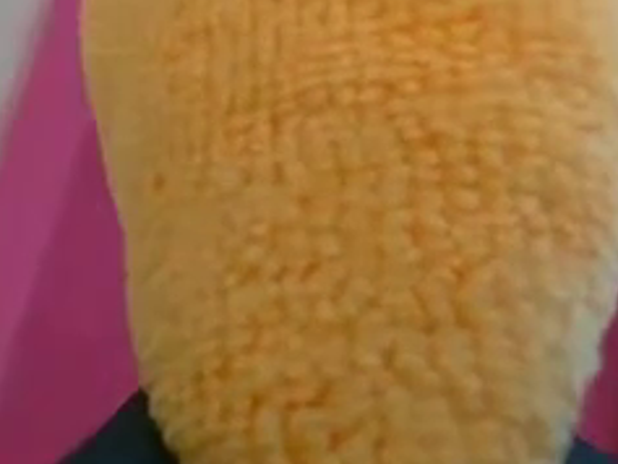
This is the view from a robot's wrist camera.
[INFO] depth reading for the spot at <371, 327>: 2.5 in
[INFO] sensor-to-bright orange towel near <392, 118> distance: 2.7 in
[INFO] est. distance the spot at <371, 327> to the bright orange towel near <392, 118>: 0.7 in
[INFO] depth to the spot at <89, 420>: 8.8 in
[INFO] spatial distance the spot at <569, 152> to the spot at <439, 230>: 0.6 in
